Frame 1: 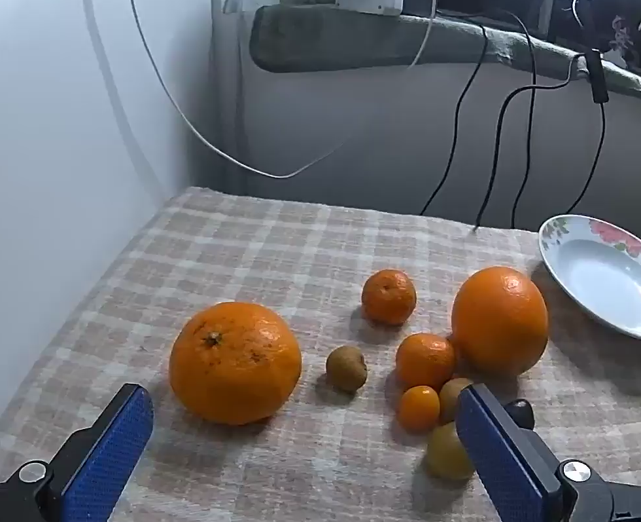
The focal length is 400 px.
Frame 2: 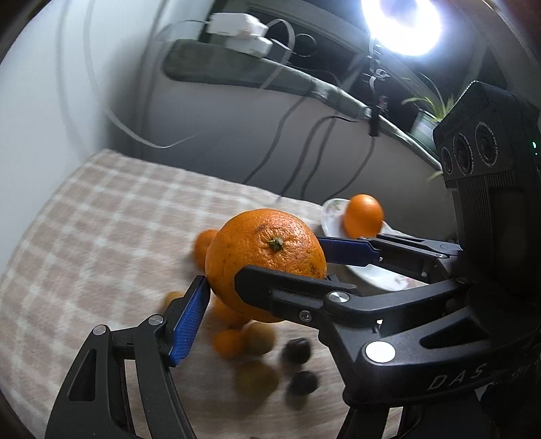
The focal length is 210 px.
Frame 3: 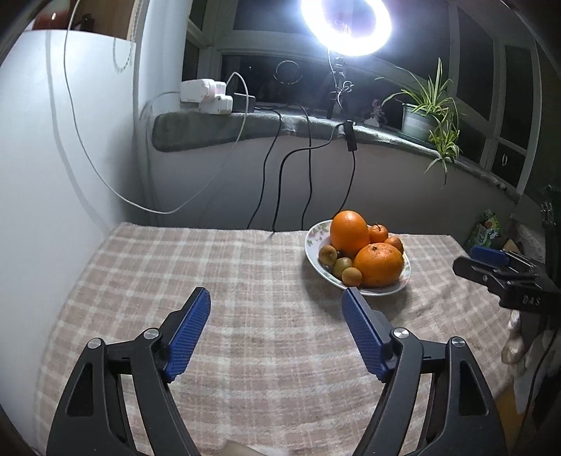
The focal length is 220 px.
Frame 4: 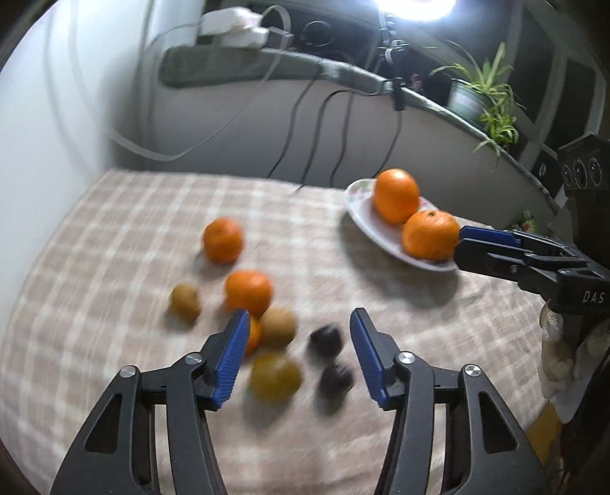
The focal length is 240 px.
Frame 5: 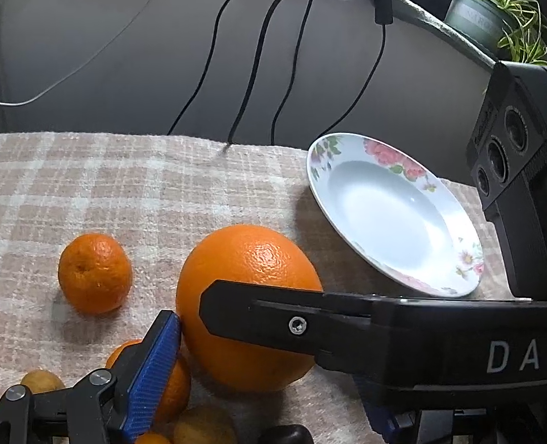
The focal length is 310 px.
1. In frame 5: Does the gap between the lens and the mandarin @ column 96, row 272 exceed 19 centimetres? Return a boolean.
False
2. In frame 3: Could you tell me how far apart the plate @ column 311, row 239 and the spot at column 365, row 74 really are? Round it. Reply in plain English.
About 117 centimetres apart.
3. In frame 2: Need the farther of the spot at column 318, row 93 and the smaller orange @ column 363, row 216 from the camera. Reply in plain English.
I'd go with the spot at column 318, row 93.
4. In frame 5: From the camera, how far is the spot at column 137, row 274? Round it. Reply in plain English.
Maybe 16 centimetres.
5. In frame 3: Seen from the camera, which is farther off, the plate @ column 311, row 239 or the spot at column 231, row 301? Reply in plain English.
The plate @ column 311, row 239 lies farther out.
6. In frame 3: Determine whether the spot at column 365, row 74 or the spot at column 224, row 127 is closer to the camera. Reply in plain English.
Looks like the spot at column 224, row 127.
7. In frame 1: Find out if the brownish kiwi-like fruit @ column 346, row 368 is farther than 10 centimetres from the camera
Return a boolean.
True
